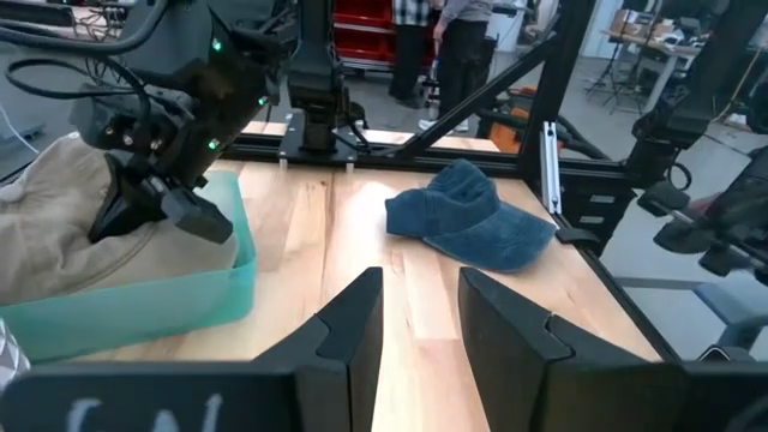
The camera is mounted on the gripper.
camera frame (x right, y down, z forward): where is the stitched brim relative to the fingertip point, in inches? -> [5.2, 0.3, 14.2]
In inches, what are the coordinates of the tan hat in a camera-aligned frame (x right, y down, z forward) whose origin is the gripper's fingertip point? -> [-9.8, 0.5, 6.5]
